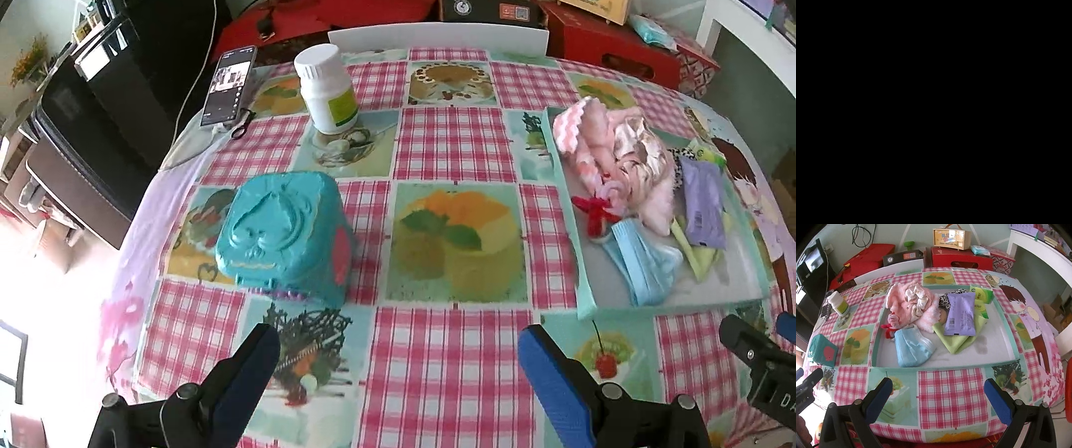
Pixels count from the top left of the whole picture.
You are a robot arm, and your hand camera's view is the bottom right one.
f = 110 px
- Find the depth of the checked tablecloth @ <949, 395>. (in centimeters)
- 17.2 cm
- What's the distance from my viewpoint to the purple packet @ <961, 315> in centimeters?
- 21.4 cm
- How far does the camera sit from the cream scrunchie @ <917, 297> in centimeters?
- 23.5 cm
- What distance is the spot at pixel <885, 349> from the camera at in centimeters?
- 22.7 cm
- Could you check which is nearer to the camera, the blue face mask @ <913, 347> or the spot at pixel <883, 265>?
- the blue face mask @ <913, 347>
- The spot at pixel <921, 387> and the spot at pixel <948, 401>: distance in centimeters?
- 5.6 cm
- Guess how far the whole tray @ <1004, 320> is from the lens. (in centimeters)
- 22.6 cm
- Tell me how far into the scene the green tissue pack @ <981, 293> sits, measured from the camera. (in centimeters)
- 26.0 cm
